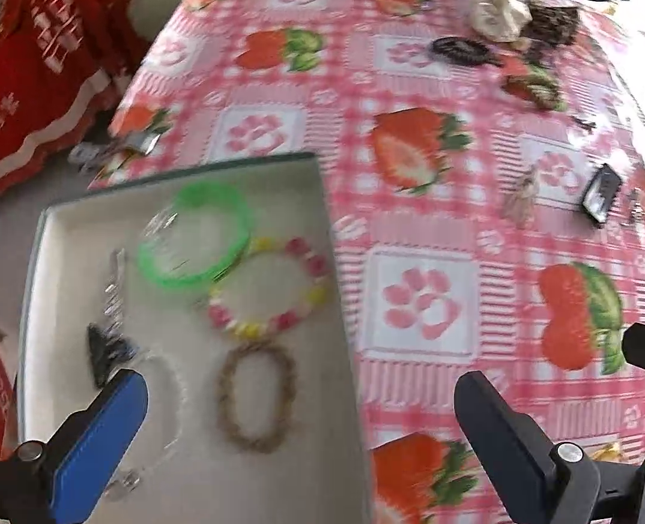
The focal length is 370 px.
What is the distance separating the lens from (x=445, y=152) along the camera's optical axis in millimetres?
266

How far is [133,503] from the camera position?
0.556ft

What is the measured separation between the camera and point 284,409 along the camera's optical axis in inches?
7.66

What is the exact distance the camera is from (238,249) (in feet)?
0.697

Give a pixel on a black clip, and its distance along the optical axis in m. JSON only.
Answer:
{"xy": [107, 351], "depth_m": 0.196}

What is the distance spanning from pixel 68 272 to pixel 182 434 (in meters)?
0.149

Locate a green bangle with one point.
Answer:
(196, 240)

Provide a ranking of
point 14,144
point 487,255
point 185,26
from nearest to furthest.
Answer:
1. point 487,255
2. point 185,26
3. point 14,144

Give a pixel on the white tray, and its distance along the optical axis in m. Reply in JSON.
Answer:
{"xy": [324, 396], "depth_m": 0.197}

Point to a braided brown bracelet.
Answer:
[259,396]

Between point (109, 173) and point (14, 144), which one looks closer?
point (109, 173)

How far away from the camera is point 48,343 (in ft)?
0.670

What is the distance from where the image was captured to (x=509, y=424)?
0.247 feet

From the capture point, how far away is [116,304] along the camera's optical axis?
0.215 metres

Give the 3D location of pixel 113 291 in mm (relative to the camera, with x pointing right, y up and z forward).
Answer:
(-138, -19, 217)

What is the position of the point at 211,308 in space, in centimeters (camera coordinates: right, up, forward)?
(-6.7, -2.8, 21.5)

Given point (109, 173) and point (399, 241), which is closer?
point (399, 241)

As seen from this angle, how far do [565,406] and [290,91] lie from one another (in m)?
0.323

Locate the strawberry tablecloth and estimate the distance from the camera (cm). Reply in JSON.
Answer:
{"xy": [423, 228], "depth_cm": 24.2}

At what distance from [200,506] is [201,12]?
0.491 metres

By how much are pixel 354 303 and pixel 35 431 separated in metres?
0.229

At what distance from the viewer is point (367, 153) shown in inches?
10.51
